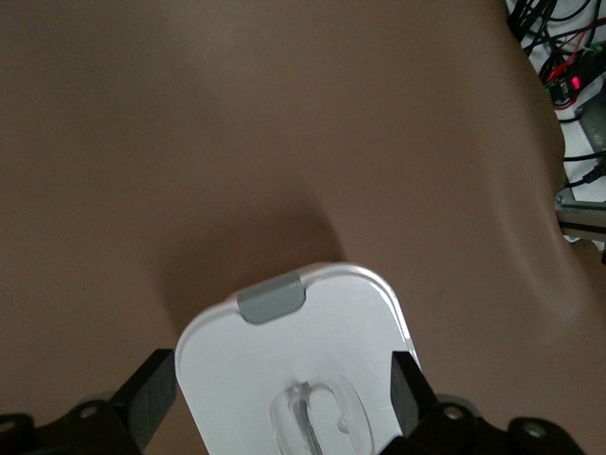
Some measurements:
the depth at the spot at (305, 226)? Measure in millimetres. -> Its depth is about 475mm.
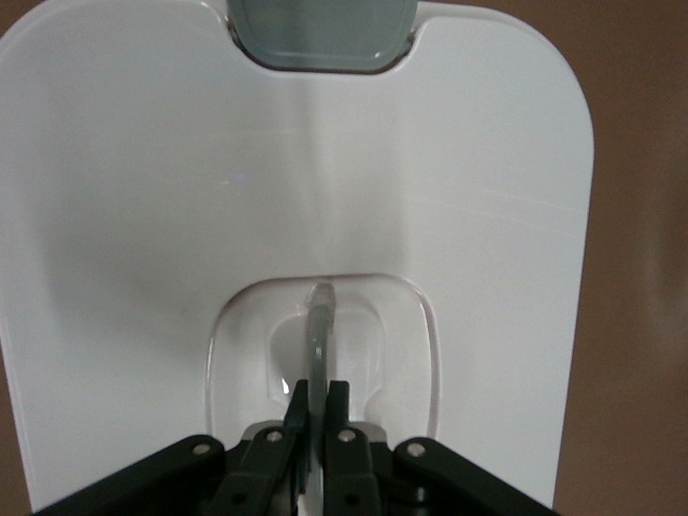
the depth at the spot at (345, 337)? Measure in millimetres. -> Its depth is about 222mm.
